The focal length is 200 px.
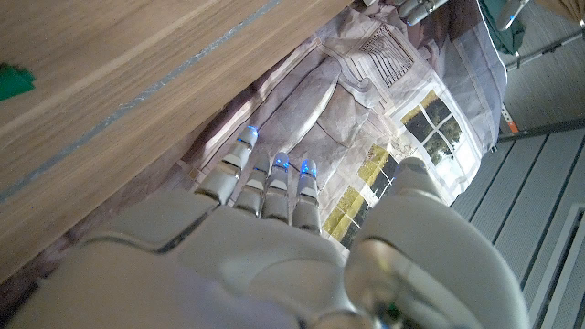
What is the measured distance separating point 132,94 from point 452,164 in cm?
101.8

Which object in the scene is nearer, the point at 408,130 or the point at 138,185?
the point at 138,185

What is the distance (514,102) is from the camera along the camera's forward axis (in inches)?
64.71

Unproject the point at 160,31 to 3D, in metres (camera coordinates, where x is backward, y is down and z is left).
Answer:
(-0.233, -0.149, 0.156)

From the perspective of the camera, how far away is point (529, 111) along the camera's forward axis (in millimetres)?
1613

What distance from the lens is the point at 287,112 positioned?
659 millimetres

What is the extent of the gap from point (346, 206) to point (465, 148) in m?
0.611

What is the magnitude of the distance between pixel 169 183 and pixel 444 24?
115.6 centimetres

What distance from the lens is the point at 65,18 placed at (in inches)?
6.30

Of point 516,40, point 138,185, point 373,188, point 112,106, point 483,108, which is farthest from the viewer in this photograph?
point 516,40

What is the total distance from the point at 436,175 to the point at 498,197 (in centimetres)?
120.4

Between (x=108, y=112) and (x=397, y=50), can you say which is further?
(x=397, y=50)

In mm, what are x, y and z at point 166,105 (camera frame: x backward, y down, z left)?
(-361, -108, 230)

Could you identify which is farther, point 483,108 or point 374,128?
point 483,108

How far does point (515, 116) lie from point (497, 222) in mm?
916

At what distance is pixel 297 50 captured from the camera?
65.5 centimetres

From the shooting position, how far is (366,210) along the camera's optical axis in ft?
2.104

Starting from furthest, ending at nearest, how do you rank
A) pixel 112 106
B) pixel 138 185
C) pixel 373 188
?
1. pixel 373 188
2. pixel 138 185
3. pixel 112 106

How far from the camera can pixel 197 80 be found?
37.2 cm

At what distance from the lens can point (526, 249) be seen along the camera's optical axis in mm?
1203

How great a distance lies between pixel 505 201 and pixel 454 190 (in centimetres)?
106.7

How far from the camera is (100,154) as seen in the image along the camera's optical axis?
12.99 inches

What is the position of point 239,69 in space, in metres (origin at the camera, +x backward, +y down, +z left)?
(-0.471, -0.218, 0.132)
